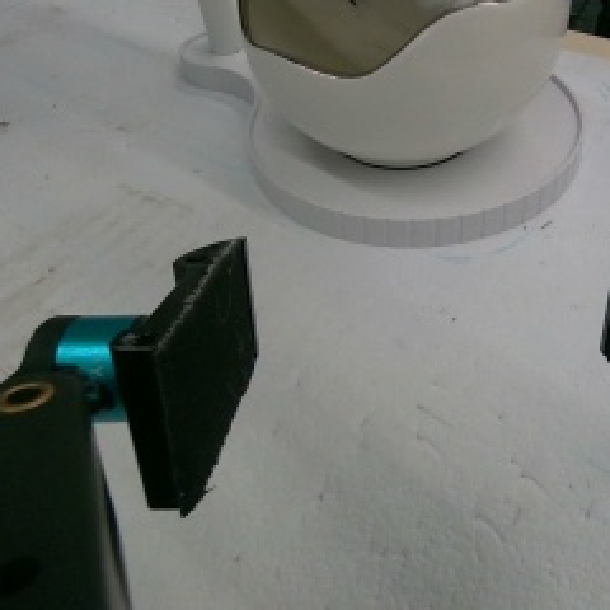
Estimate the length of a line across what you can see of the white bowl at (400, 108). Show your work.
True span ≈ 11.6 cm
Edge pixels: (257, 83), (545, 83)
Span in the image = 545 - 257 = 288 px
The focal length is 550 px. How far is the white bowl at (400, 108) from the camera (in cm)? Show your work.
Depth = focal length × true span / span in the image = 550 × 11.6 / 288 = 22.2 cm
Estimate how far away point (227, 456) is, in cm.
17.5
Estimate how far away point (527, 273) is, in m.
0.221
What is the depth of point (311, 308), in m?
0.214
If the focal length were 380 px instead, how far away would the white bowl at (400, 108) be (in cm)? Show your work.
Depth = focal length × true span / span in the image = 380 × 11.6 / 288 = 15.3 cm
